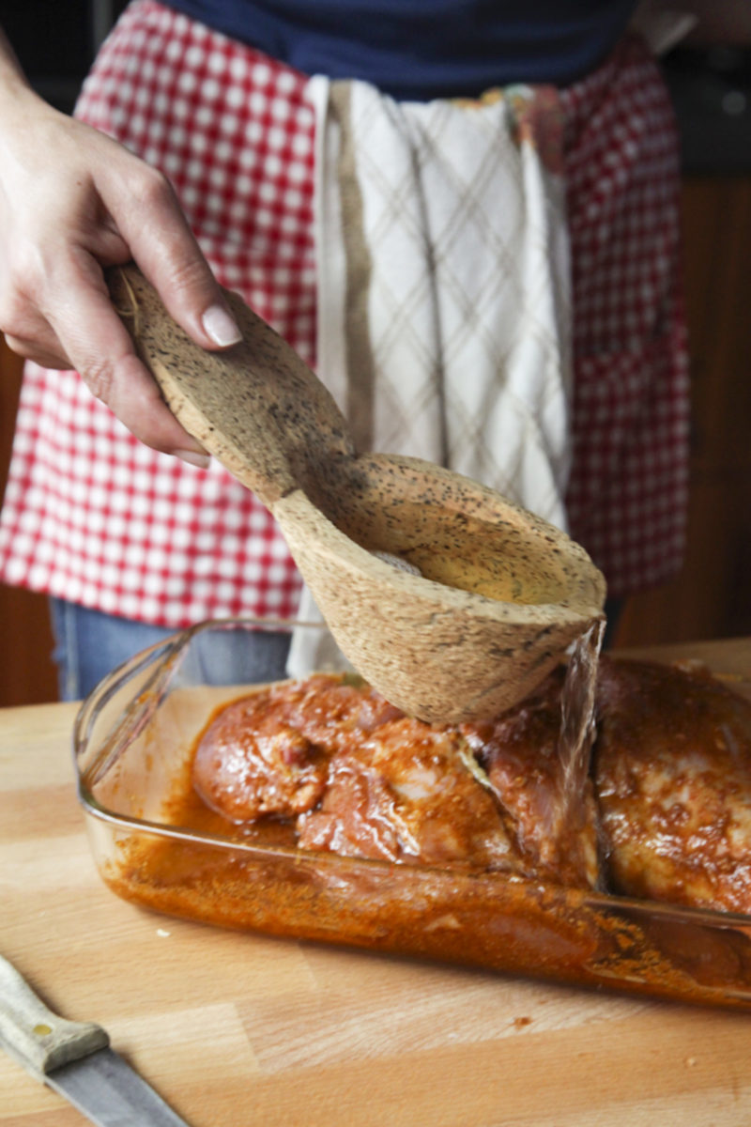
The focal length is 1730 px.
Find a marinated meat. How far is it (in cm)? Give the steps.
Position in the image: (396, 779)
Endpoints: (201, 743), (592, 821)
Span in the image = sqrt((592 - 201)^2 + (821 - 743)^2) = 399 px
Actual span: about 18.4 cm
Distance from the camera = focal length * actual span / span in the image = 1730 * 18.4 / 399 = 79.8 cm
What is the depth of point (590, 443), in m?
1.154
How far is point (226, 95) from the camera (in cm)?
100.4
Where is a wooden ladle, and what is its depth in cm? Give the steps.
Position in the image: (368, 508)
Endpoints: (108, 282), (544, 674)
Span in the image = sqrt((544 - 108)^2 + (674 - 282)^2) = 586 px
Actual span: about 25.9 cm
Distance from the camera = focal length * actual span / span in the image = 1730 * 25.9 / 586 = 76.5 cm
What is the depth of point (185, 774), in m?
0.854
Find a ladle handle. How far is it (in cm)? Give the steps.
Position in the image: (237, 391)
Endpoints: (107, 278), (330, 472)
Span in the image = sqrt((330 - 107)^2 + (472 - 278)^2) = 296 px
Actual span: about 13.3 cm
Distance from the camera = focal length * actual span / span in the image = 1730 * 13.3 / 296 = 77.7 cm
